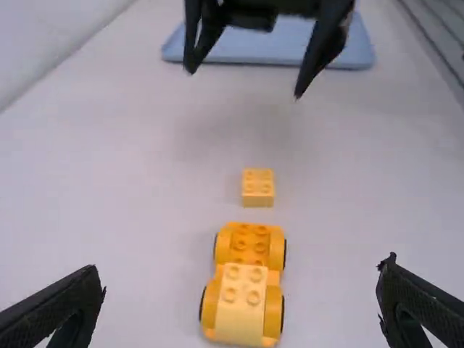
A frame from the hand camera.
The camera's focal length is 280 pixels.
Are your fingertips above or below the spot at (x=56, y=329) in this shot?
Above.
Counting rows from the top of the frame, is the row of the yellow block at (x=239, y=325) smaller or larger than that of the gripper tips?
Larger.
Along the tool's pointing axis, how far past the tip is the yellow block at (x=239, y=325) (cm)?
Approximately 5.5 centimeters.
